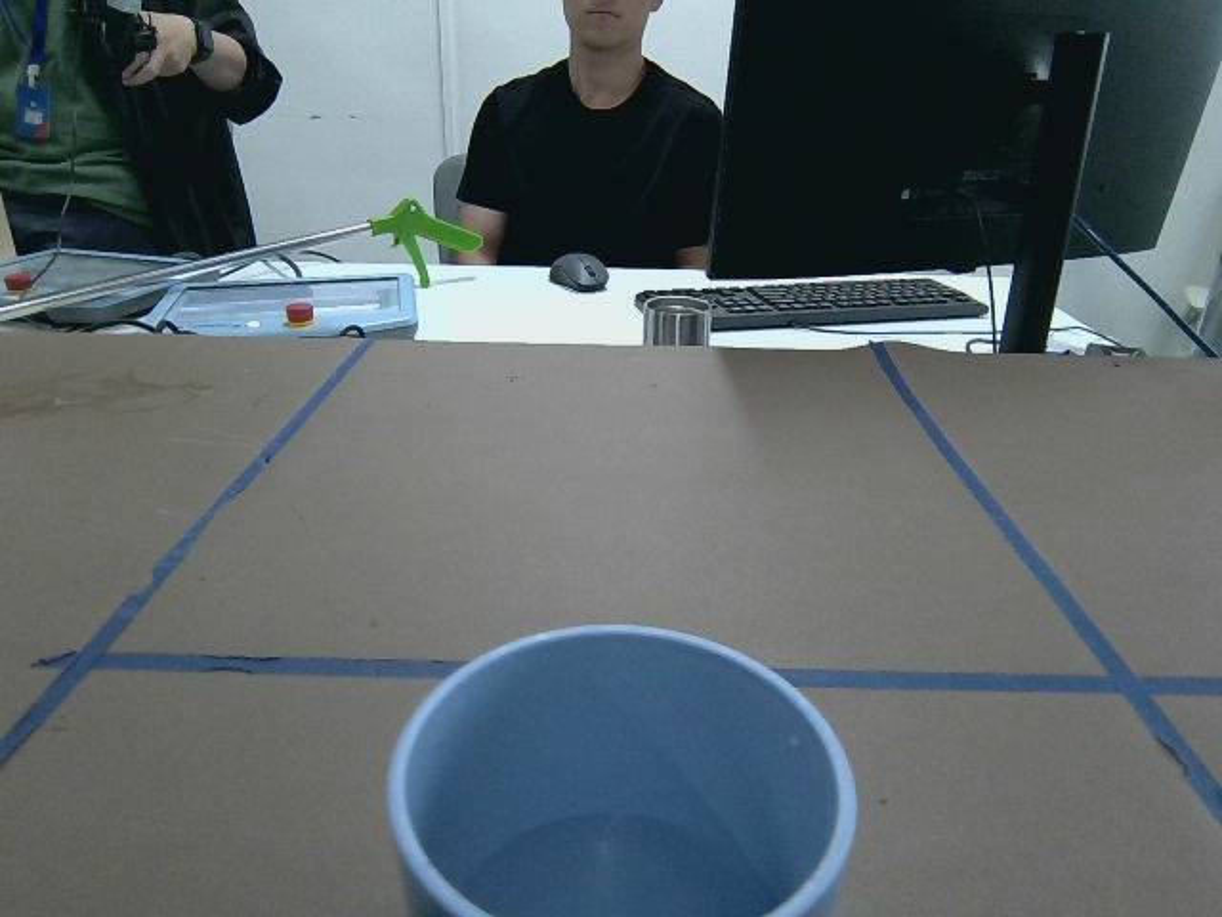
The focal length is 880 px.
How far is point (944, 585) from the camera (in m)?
0.398
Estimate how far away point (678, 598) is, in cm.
38.4
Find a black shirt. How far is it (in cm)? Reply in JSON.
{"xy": [608, 182], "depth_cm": 150.1}
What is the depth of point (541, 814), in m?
0.194
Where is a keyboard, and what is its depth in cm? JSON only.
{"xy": [799, 304], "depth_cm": 113.5}
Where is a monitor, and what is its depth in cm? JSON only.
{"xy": [898, 134], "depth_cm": 74.2}
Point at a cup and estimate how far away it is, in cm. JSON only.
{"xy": [600, 768], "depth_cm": 19.3}
